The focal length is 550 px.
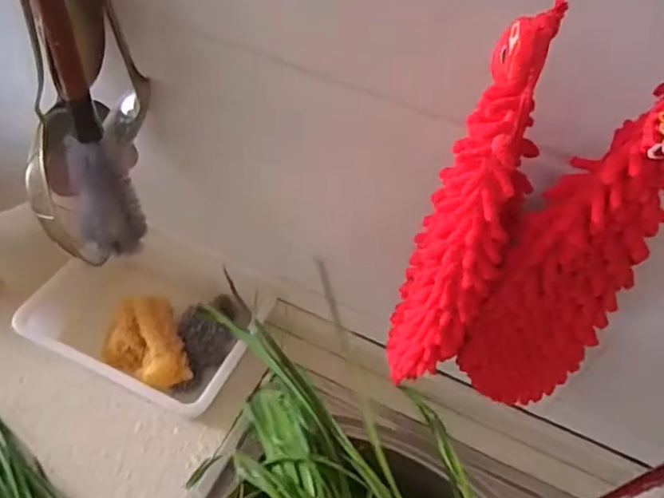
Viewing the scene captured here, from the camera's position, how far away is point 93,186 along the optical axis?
489 millimetres

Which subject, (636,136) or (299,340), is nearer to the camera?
(636,136)

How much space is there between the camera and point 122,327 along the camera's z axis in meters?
0.671

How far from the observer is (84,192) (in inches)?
19.54

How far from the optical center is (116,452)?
628 mm

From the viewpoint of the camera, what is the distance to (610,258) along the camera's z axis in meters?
0.362

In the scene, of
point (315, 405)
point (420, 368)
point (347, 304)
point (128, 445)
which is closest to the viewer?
point (420, 368)

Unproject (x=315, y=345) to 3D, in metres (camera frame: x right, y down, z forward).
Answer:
(-0.023, 0.135, 0.775)

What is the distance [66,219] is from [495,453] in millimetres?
540

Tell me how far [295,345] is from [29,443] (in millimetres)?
338

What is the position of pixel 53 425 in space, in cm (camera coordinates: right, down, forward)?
(-32.3, 20.4, 63.9)

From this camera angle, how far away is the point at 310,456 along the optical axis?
19.15 inches

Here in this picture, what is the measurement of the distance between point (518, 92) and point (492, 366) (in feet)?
0.830

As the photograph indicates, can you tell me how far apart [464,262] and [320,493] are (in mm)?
249

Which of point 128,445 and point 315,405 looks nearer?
point 315,405

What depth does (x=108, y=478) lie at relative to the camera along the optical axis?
610 millimetres

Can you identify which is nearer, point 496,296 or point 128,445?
point 496,296

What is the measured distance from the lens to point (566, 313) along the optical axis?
403 mm

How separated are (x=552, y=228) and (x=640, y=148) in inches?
2.84

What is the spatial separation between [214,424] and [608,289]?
0.468 meters

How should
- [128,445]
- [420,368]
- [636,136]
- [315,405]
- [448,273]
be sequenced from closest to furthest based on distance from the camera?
1. [636,136]
2. [448,273]
3. [420,368]
4. [315,405]
5. [128,445]

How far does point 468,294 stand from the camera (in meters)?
0.382

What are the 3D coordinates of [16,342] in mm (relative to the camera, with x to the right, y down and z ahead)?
(-389, 115, 680)
